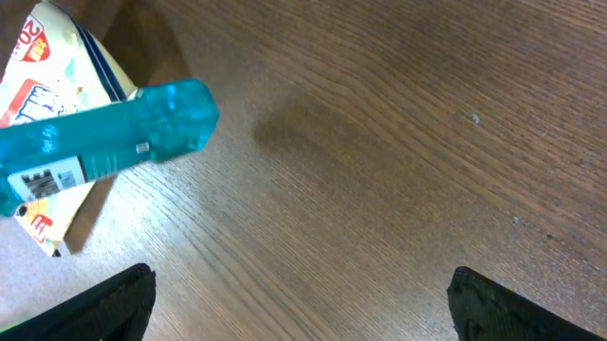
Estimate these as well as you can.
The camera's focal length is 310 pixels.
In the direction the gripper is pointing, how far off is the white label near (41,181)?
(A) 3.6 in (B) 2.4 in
(B) 2.4 in
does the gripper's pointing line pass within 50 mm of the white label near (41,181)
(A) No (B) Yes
(A) No
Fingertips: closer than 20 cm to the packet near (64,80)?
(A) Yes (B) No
(B) No
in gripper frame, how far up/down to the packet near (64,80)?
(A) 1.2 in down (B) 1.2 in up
(B) 1.2 in up
